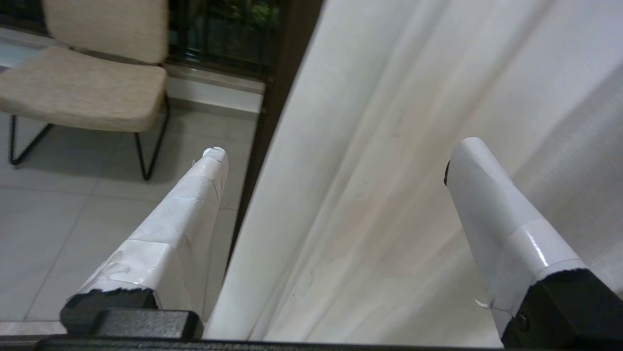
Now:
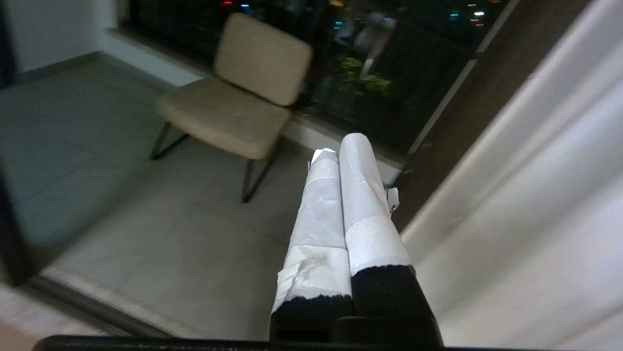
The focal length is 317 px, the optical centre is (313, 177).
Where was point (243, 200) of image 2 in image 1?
[144, 178]
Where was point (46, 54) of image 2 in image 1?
out of view
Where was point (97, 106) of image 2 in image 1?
out of view
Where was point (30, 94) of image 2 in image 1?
out of view
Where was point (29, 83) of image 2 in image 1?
out of view
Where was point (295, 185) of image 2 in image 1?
[198, 145]
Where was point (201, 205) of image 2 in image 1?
[97, 197]
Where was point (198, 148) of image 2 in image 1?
[71, 135]
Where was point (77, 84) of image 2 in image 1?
out of view
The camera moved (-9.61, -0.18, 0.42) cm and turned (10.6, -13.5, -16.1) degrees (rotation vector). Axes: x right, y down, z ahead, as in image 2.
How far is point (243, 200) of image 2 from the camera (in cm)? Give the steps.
Match in image 1: (144, 178)
Lens distortion: small
With the camera's turn undone = (144, 178) rotated by (-10.6, 13.5, 16.1) degrees = (227, 201)
Disparity in x = 227 − 243 = -16 px
Pixels from centre = 227 − 313 = -86 px
Depth = (focal length × move right − pixels from centre × move ahead) / disparity = (317 × (-9.61) − (-86) × 0.42) / (-16) = (-3046.37 − (-36.12)) / (-16) = -3010.25 / (-16) = 188.1 cm
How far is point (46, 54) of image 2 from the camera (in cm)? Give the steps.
Match in image 1: out of view, so can't triangulate
Depth by eye ≈ 204.4 cm
